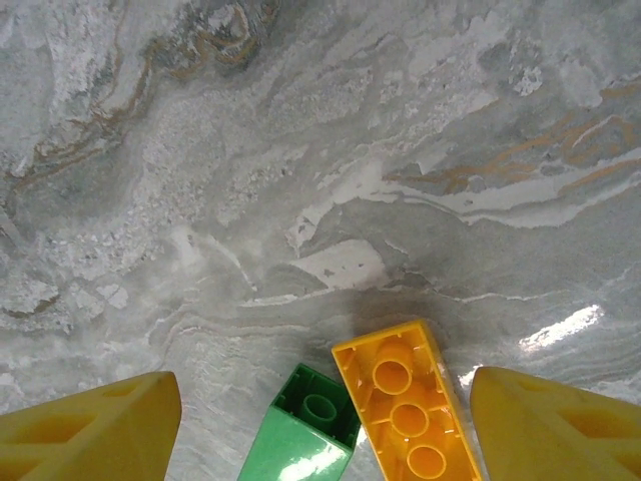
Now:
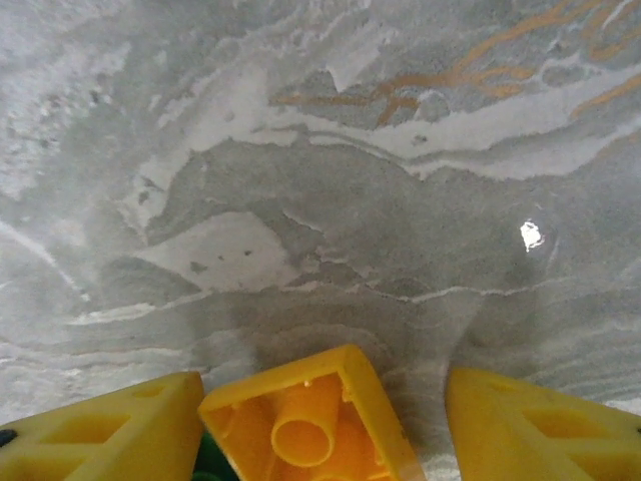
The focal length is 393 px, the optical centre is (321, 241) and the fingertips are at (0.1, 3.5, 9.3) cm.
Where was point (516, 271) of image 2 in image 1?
[529, 284]
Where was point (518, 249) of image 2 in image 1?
[530, 270]
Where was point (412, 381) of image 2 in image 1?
[462, 358]
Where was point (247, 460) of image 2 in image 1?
[356, 386]
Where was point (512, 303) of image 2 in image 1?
[528, 306]
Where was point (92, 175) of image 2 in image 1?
[273, 214]
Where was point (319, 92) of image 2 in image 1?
[411, 174]
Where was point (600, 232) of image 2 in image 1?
[582, 262]
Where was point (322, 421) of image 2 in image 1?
[405, 363]
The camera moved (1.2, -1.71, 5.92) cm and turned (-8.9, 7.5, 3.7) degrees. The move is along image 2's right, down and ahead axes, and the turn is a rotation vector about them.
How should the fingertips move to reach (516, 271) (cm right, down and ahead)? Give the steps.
Match in image 1: (529, 284)
Lens distortion: small
With the camera's turn undone = (529, 284) rotated by (8.9, -7.5, -3.7) degrees = (467, 211)
Parallax in y = 211 - 271 = -60 px
Pixels from centre = 211 - 241 = -30 px
Depth = (focal length × move down - pixels from centre × move ahead) / parallax = (393 × (-1.71) - (-30) × 5.92) / (-60) = (-672.03 - (-177.6)) / (-60) = -494.43 / (-60) = 8.2 cm
Right of the camera = (x - centre x) × depth / focal length = (516 - 321) × 8.2 / 393 = 4.1 cm
Down from the camera = (y - centre y) × depth / focal length = (271 - 241) × 8.2 / 393 = 0.6 cm
Offset = (right, down, depth) - fingertips = (4.1, 0.6, 8.2) - (0.1, 3.5, 9.3) = (4.0, -2.9, -1.1) cm
Between the fingers? no
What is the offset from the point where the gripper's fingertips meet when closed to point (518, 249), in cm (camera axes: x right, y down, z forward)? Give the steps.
Match in image 1: (530, 270)
Lens distortion: small
With the camera's turn undone = (530, 270) rotated by (8.9, -7.5, -3.7) degrees = (468, 198)
Parallax in y = 198 - 249 = -51 px
Pixels from centre = 198 - 241 = -43 px
Depth = (focal length × move down - pixels from centre × move ahead) / parallax = (393 × (-1.71) - (-43) × 5.92) / (-51) = (-672.03 - (-254.56)) / (-51) = -417.47 / (-51) = 8.2 cm
Right of the camera = (x - centre x) × depth / focal length = (518 - 321) × 8.2 / 393 = 4.1 cm
Down from the camera = (y - centre y) × depth / focal length = (249 - 241) × 8.2 / 393 = 0.2 cm
Offset = (right, down, depth) - fingertips = (4.1, 0.2, 8.2) - (0.1, 3.5, 9.3) = (4.0, -3.3, -1.1) cm
Between the fingers? no
